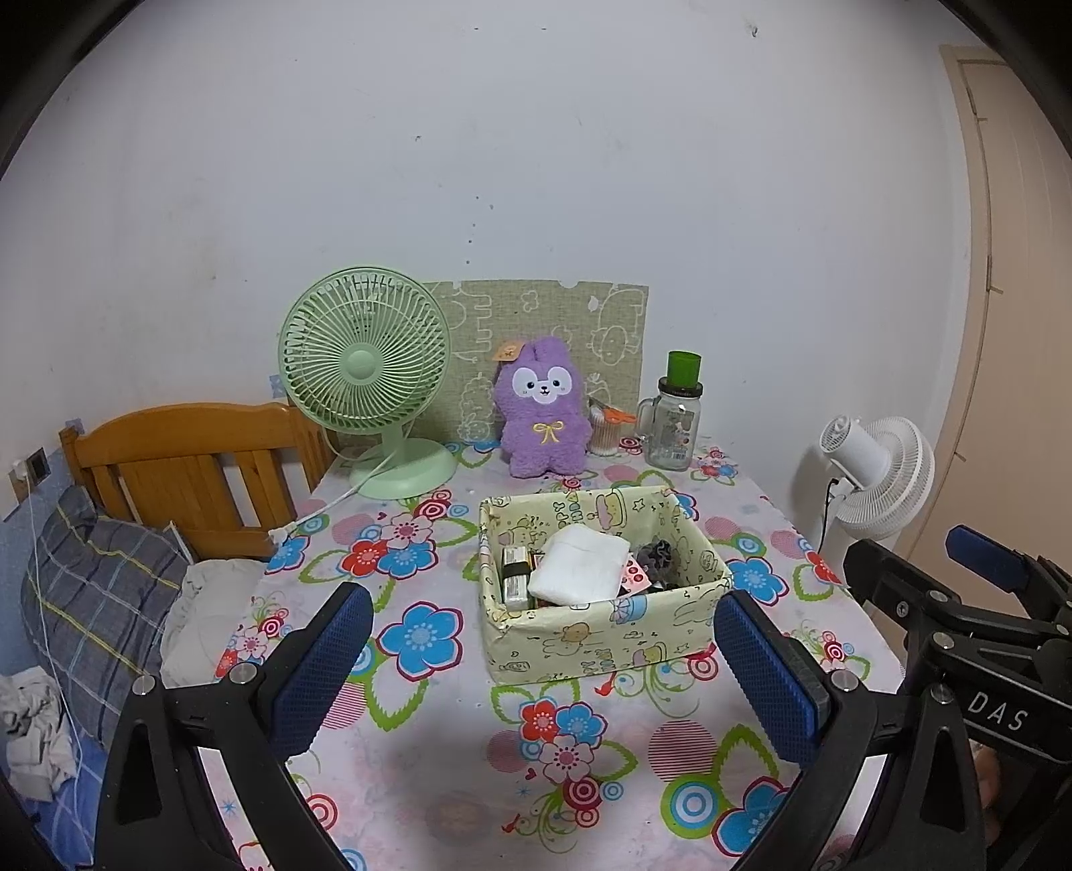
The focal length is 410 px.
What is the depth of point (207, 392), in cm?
61.4
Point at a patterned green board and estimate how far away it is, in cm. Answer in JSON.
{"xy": [604, 329], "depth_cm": 67.2}
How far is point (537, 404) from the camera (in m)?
0.607
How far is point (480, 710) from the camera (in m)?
0.294
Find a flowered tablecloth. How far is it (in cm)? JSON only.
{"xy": [463, 738], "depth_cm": 27.0}
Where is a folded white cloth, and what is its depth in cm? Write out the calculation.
Pixel: (580, 567)
Opposite edges: (543, 556), (620, 581)
Apparent size = √((620 - 543)² + (581 - 556)²) = 81 px
True size ≈ 6.8 cm
Distance = focal length × true size / apparent size = 410 × 6.8 / 81 = 34.4 cm
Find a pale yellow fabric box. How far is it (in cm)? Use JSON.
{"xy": [590, 644], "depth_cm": 28.9}
